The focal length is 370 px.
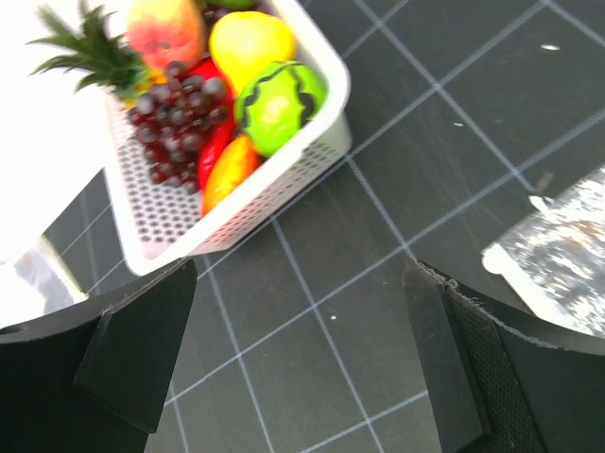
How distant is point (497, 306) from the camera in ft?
0.32

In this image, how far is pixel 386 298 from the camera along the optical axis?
1.047 feet

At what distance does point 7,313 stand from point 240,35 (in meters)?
0.69

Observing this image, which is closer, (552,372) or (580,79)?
(552,372)

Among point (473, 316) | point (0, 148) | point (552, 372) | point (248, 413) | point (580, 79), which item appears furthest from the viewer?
point (0, 148)

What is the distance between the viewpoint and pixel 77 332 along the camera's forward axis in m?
0.07

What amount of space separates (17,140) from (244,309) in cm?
45.0

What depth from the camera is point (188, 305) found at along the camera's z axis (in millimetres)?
143

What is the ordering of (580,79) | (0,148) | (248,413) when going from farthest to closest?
(0,148) → (248,413) → (580,79)

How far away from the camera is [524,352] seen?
0.07 metres

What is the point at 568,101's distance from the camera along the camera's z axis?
27.9 cm

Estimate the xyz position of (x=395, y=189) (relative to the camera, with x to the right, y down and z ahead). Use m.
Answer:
(0.083, -0.033, 0.337)

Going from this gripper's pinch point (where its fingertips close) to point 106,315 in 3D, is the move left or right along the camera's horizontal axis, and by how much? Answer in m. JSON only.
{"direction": "left", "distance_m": 0.043}

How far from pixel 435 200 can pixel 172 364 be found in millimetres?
255

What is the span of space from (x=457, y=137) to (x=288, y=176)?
0.489 feet

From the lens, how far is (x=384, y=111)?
36.1 cm

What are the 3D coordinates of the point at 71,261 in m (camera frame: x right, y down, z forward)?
(-0.386, 0.060, 0.609)

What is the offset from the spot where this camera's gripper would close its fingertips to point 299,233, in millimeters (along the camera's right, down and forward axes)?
(-2, -10, 233)

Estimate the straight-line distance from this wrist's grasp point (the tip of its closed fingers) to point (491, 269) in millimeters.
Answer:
197

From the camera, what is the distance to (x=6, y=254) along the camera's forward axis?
28.36 inches

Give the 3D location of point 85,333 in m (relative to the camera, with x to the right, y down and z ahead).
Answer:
(-0.046, 0.023, 0.077)

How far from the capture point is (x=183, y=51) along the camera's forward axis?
1.193 ft

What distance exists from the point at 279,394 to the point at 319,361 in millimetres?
54

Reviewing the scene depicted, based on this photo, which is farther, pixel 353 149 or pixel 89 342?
pixel 353 149

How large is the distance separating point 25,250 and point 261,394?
0.59m

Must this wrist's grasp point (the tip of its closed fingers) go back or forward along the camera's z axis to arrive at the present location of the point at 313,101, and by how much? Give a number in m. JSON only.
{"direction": "forward", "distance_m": 0.135}

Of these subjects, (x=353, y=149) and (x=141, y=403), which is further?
(x=353, y=149)
